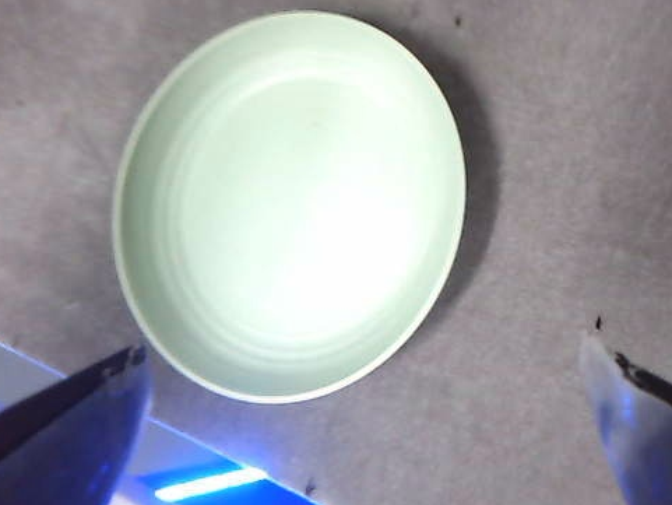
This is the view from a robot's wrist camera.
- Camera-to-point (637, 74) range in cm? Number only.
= 27.5
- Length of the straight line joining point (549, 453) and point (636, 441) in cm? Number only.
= 18.2
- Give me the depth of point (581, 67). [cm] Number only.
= 28.6
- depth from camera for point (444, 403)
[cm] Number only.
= 29.9
